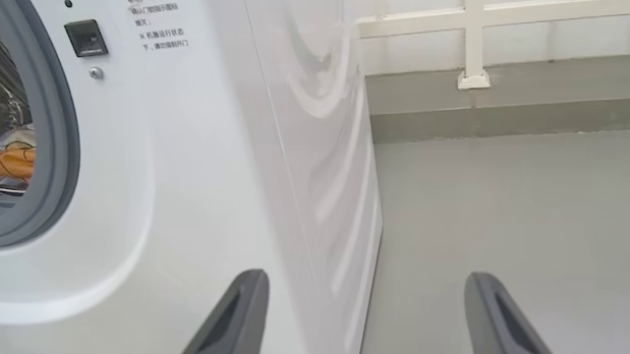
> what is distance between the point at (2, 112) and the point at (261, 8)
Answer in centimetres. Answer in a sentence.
The direct distance between the point at (2, 112) and the point at (261, 8) works out to 33.8 cm.
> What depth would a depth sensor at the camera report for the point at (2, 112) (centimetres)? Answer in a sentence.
The estimated depth of the point at (2, 112) from the camera is 51.0 cm.
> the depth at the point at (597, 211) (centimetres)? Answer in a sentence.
The camera depth at the point at (597, 211) is 70.1 cm.
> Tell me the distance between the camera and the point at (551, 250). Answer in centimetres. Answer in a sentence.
By my estimate, the point at (551, 250) is 65.3 cm from the camera.
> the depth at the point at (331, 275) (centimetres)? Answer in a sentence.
The estimated depth of the point at (331, 275) from the camera is 45.4 cm.
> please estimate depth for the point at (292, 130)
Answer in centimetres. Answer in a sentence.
Looking through the camera, the point at (292, 130) is about 36.2 cm away.
